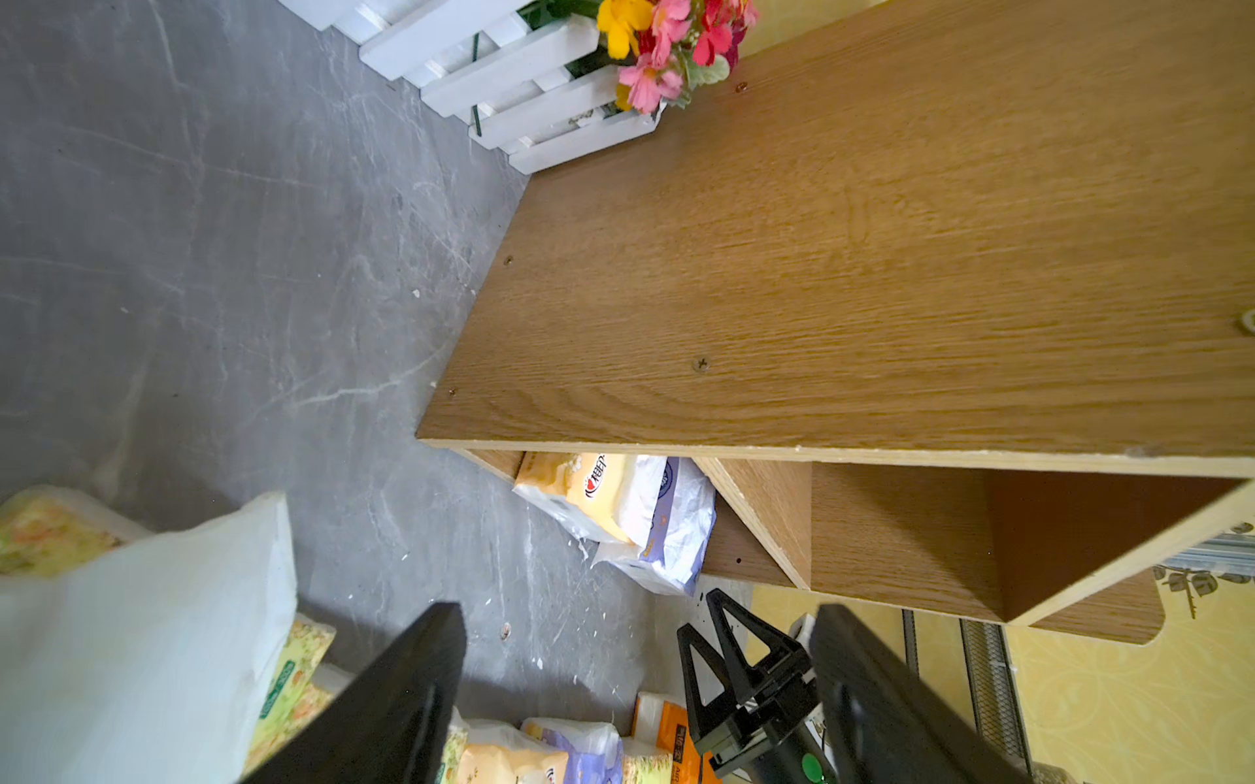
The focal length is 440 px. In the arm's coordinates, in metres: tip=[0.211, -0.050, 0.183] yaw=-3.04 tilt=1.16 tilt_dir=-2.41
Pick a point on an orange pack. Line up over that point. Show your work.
Orange pack: at (659, 722)
Going straight down, the gripper lands at: (246, 536)
Gap right in the image ≈ 0.334 m
Gap up in the image ≈ -0.229 m
Image right, in the arm's axes = (cos(yaw), sin(yaw)) = (cos(-3.04), sin(-3.04)) = (-0.995, -0.101)
Image up, in the arm's axes = (-sin(yaw), cos(yaw)) = (0.101, -0.995)
Move = gap right * image right + gap up * image up = 0.334 * (-0.995, -0.101) + (-0.229) * (0.101, -0.995) = (-0.355, 0.194) m
Target = tip + move = (0.211, -0.050) + (-0.355, 0.194) = (-0.144, 0.144) m
Length of the move = sqrt((-0.355)^2 + 0.194^2) = 0.405 m
Lined up before moving (within 0.02 m)? 0.405 >= 0.02, so no
